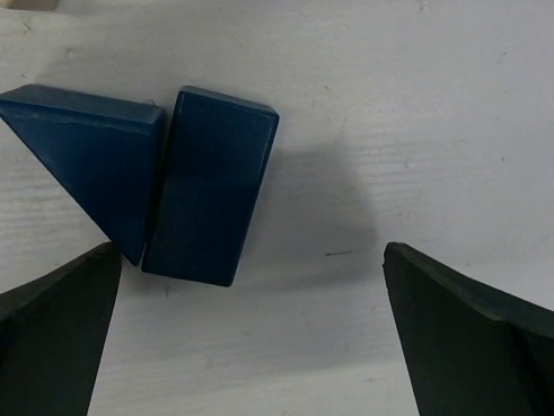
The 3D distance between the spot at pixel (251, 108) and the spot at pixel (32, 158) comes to 0.071 m.
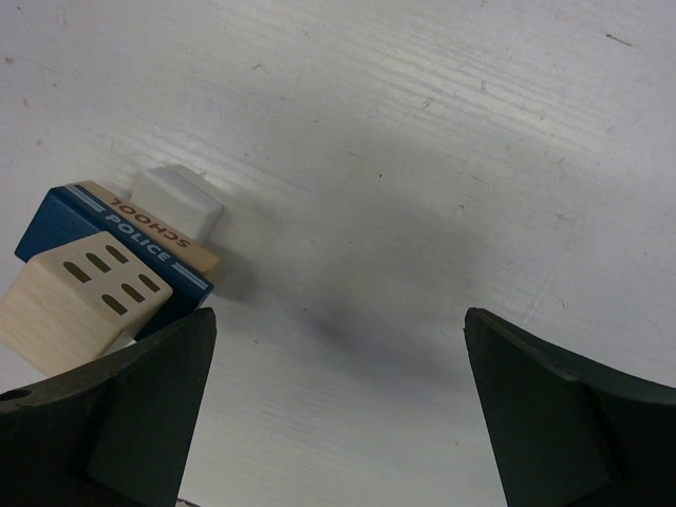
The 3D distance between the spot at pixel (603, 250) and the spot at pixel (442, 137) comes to 0.077 m.
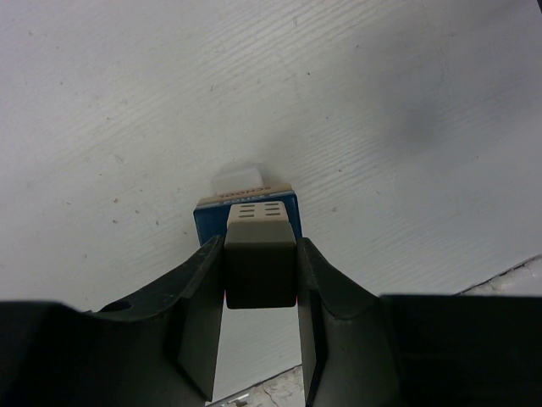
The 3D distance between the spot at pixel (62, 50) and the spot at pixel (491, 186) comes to 0.297 m.
